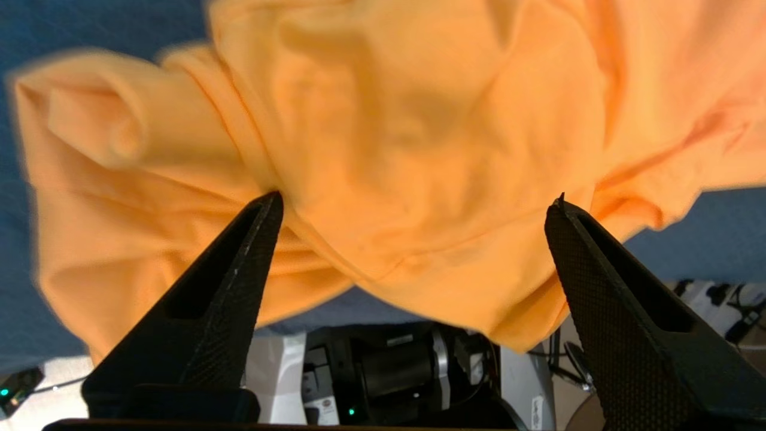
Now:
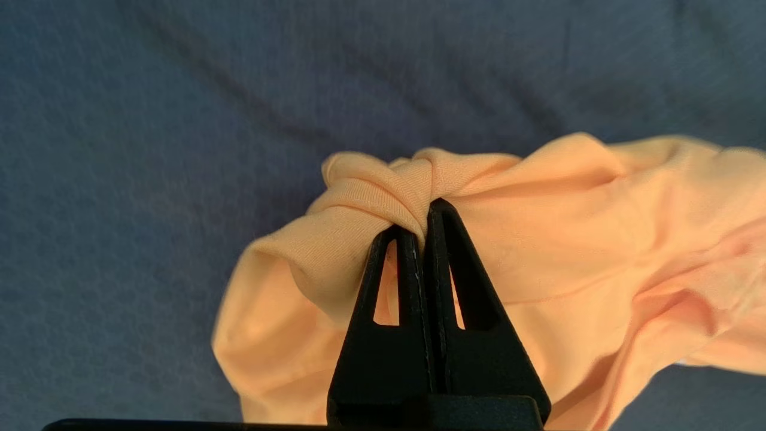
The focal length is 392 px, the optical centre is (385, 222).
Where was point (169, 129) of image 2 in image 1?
out of view
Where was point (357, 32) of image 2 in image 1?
out of view
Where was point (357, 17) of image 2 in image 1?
out of view
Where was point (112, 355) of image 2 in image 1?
out of view
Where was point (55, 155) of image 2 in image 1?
out of view
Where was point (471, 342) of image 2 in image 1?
on the gripper
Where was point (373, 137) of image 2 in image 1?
out of view
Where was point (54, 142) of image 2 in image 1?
out of view
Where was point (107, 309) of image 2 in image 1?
out of view
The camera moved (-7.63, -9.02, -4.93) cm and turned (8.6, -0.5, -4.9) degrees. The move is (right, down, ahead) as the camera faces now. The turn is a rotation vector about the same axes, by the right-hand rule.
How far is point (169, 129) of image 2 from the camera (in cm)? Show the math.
Match in image 1: out of view, so can't triangulate
Depth by eye: about 15.9 cm
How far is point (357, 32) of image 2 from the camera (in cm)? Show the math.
Match in image 1: out of view, so can't triangulate
Depth by eye: about 16.5 cm
